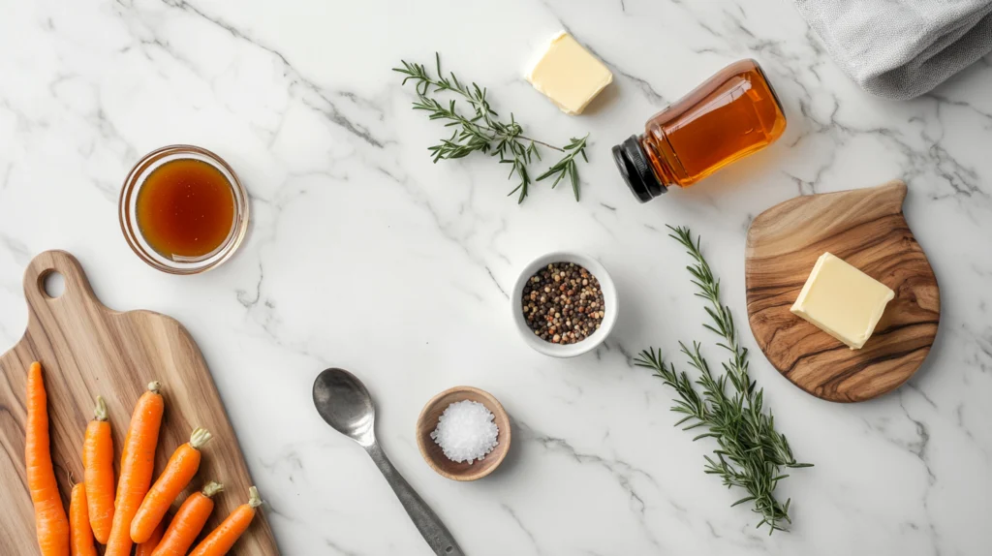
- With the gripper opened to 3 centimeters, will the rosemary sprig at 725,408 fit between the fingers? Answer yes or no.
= No.
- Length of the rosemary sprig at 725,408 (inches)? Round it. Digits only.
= 8
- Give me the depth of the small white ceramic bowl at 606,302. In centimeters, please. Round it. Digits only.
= 53
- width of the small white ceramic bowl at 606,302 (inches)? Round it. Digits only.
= 3
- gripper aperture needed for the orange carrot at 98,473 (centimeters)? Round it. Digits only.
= 2
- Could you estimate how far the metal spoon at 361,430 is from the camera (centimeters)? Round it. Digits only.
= 56
